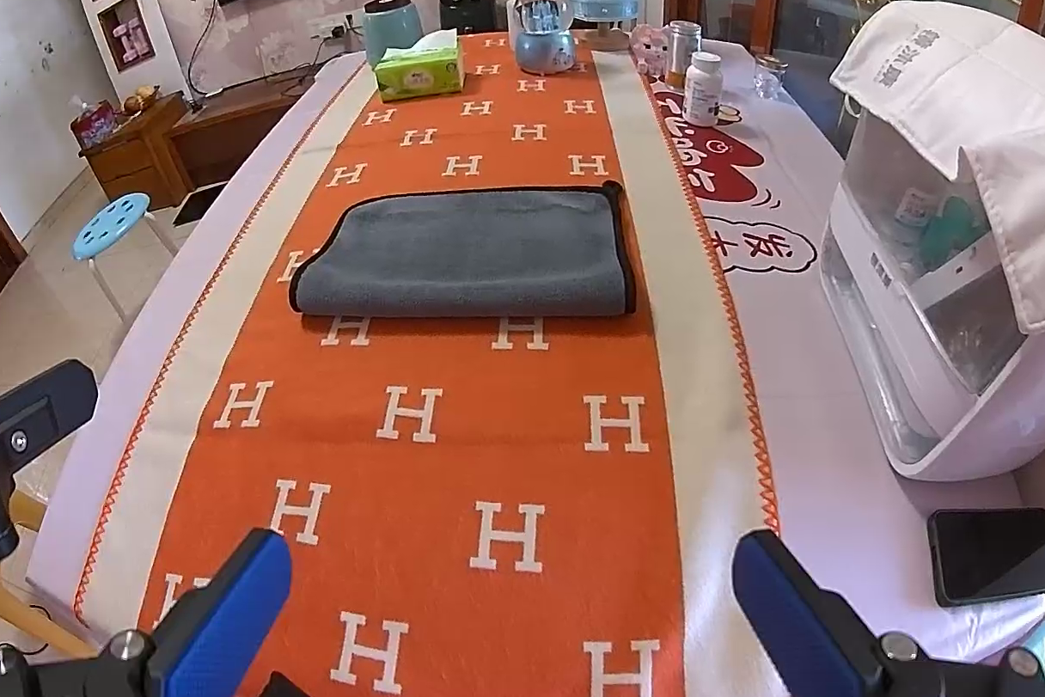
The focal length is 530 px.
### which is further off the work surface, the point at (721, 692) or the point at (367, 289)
It's the point at (367, 289).

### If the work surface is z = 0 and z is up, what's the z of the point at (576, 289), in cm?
It's 2.6 cm up.

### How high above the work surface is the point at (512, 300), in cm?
It's 1.8 cm up.

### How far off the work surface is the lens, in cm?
The camera is at 31.5 cm.

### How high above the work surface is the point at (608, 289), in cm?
It's 2.8 cm up.

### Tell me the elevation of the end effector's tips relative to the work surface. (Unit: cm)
The tips are 19.0 cm up.

